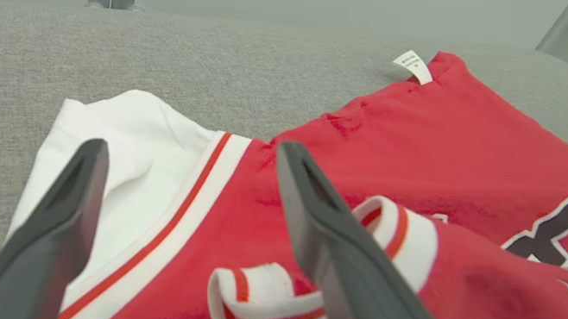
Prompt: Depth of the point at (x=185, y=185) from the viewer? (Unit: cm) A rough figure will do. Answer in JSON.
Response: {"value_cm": 19}

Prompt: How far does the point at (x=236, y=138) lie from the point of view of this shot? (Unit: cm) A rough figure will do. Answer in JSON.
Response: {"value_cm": 22}

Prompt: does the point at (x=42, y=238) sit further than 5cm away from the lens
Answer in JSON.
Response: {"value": true}

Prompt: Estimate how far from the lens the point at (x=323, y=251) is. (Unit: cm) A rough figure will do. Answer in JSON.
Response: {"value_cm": 8}

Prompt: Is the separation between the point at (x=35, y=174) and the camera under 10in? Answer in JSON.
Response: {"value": true}

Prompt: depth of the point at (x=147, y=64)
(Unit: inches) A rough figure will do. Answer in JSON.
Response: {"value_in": 11}

